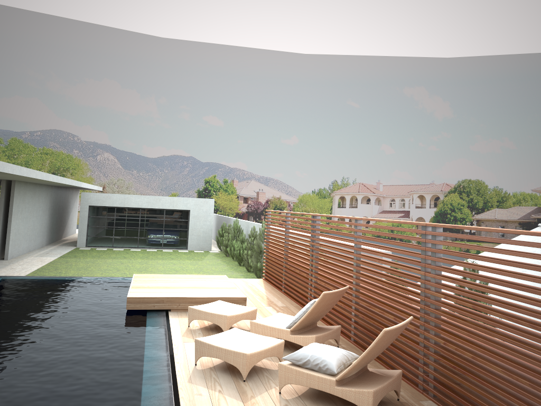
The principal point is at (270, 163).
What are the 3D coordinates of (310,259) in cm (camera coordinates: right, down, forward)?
(73, 174, 846)

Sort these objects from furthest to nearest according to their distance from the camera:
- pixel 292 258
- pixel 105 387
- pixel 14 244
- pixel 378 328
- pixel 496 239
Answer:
pixel 14 244
pixel 292 258
pixel 378 328
pixel 105 387
pixel 496 239

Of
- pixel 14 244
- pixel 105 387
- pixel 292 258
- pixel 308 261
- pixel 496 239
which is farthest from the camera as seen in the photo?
pixel 14 244

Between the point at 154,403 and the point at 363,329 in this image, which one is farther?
the point at 363,329

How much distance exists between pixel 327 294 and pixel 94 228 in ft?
67.9

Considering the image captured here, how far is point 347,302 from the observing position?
668 centimetres

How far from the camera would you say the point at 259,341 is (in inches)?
213

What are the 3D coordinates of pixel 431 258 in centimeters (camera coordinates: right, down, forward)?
(165, 96, 476)

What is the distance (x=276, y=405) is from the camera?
14.2ft

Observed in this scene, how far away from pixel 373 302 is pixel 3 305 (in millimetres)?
5987

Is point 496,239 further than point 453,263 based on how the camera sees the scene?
No

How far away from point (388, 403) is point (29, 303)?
20.5 feet

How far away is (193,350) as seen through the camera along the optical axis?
5.81 meters

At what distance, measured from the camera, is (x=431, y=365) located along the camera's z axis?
4639 millimetres

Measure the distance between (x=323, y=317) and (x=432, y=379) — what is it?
3253mm

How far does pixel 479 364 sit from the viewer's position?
13.5ft

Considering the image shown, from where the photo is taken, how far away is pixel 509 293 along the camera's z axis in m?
3.80

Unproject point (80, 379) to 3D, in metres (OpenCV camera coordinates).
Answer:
(-1.93, 2.19, 4.74)

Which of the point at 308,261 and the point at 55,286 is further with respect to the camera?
the point at 55,286

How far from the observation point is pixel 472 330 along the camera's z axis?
4.27 meters

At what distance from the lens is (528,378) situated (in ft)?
11.7

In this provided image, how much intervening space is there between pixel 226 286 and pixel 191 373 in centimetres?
408

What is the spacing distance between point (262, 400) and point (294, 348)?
1747mm
